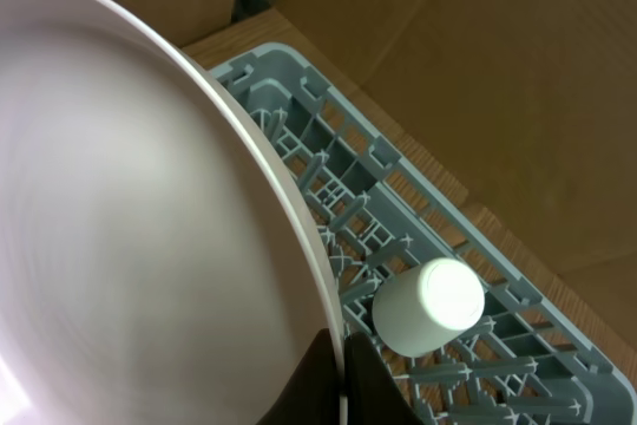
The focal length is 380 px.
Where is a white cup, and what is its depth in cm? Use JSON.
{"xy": [431, 309], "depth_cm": 28.7}
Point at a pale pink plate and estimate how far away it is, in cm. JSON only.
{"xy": [122, 260], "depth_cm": 12.5}
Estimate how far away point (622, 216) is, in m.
0.435
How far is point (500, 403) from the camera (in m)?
0.412
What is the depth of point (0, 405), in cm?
13.3
